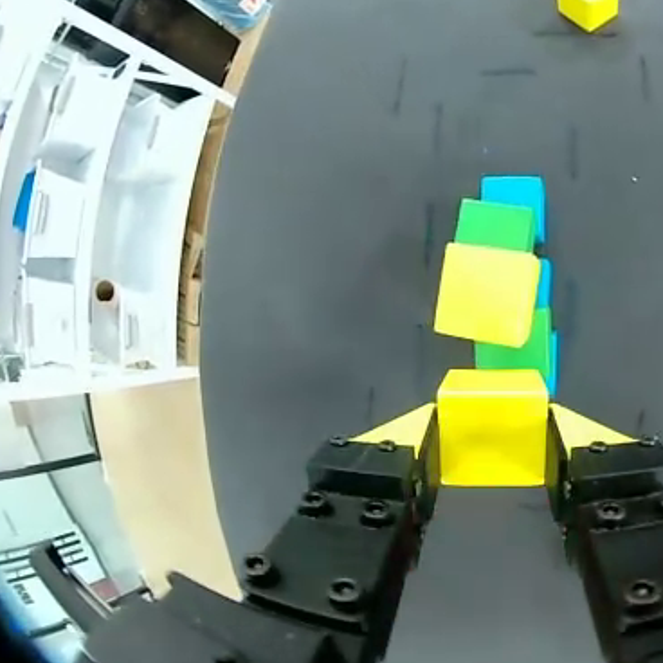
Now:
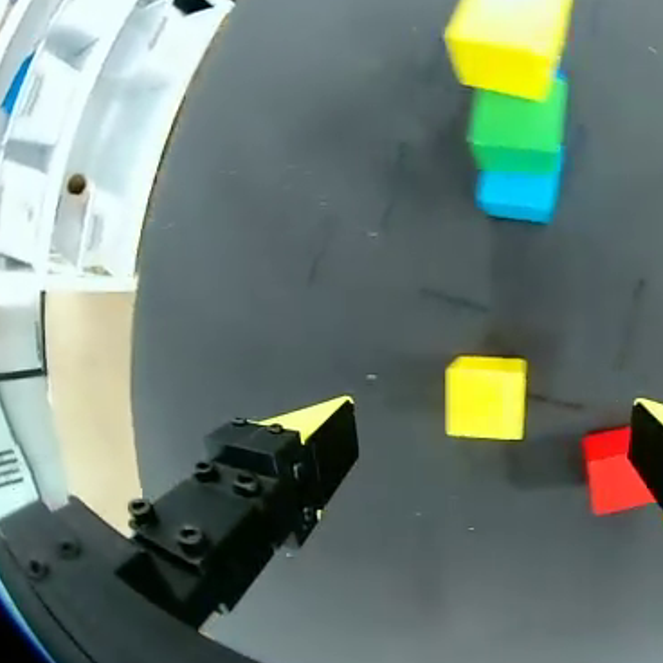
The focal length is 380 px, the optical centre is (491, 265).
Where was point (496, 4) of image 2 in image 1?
[465, 282]
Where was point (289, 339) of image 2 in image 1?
hidden
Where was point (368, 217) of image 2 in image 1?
[400, 390]
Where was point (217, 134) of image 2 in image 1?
[242, 306]
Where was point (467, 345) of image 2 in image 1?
hidden
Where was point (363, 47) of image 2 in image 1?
[355, 220]
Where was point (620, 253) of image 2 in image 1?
[619, 396]
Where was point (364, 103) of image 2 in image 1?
[371, 283]
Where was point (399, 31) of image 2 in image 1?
[385, 199]
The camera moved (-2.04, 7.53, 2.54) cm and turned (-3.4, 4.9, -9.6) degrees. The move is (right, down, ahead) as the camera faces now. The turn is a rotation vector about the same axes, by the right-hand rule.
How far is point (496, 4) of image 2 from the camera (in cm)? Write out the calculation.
Match in image 1: (465, 282)
Lens distortion: too large to triangulate
Depth: about 9.6 cm
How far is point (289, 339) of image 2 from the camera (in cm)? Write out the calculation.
Match in image 1: hidden, so can't triangulate
Depth: about 18.7 cm
